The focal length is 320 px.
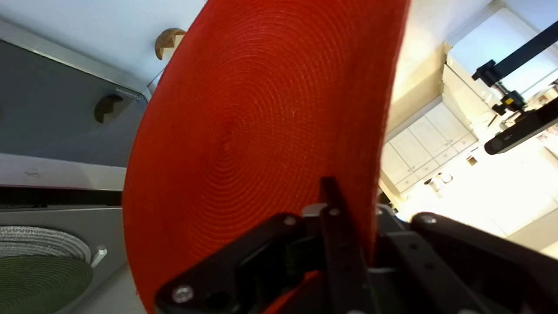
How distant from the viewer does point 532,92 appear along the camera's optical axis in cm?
291.9

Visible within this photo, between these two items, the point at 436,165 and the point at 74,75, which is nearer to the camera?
the point at 74,75

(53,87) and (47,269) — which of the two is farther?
(53,87)

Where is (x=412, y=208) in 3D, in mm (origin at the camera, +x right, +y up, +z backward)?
(1868, -715, -4560)

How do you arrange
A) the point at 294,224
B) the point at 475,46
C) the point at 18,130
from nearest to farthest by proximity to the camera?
the point at 294,224, the point at 18,130, the point at 475,46

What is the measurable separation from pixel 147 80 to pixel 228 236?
1.970ft

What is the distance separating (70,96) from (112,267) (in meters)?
0.30

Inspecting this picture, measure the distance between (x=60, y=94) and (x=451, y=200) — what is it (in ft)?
15.51

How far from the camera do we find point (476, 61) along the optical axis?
129.08 inches

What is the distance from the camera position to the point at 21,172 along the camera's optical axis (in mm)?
325

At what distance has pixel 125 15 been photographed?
0.54m

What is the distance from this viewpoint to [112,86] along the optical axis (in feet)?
2.00

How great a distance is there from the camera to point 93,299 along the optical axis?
64.5cm

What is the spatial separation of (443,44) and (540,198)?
229.6cm

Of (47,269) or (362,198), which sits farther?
(47,269)

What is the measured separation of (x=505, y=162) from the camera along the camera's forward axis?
4.11 metres

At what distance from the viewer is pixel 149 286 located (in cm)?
18.9

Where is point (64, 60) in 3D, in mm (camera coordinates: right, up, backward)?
(-357, 162, -527)

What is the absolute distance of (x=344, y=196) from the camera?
139 mm

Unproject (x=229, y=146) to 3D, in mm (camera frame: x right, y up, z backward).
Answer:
(-32, 8, -199)

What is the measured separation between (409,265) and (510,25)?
4.01m

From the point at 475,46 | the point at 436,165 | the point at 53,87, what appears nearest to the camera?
the point at 53,87

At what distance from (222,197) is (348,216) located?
0.299ft
